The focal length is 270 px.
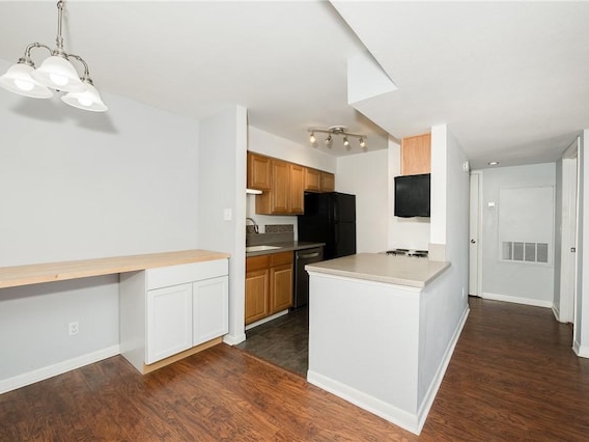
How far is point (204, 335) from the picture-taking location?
8.57 feet

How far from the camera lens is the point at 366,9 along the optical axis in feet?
3.92

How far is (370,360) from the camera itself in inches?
71.6

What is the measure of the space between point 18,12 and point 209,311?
247cm

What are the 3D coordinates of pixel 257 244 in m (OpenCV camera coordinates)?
(-0.53, 0.34, 3.94)

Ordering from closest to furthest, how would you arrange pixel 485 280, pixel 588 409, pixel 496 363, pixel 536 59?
pixel 536 59 < pixel 588 409 < pixel 496 363 < pixel 485 280

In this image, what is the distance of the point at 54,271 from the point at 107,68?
156 centimetres

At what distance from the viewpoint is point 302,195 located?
4.27 metres

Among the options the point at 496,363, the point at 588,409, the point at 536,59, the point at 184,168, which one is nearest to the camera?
the point at 536,59

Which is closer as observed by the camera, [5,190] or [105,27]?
[105,27]

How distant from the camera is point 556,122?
2.35 m

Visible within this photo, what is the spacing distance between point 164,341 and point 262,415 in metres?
1.09

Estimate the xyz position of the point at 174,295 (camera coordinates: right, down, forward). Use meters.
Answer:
(-1.05, 0.65, 2.40)

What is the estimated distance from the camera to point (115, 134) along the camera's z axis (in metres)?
2.59

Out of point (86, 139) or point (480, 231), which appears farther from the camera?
point (480, 231)

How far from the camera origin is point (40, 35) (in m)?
1.80

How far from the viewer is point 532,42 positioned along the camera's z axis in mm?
1318

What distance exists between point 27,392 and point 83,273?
3.44ft

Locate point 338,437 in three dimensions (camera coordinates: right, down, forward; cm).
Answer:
(26, 128, 159)

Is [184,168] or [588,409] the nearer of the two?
[588,409]

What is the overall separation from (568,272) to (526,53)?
3382mm

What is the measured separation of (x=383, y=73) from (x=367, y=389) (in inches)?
86.2

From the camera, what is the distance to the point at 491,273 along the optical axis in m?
4.42
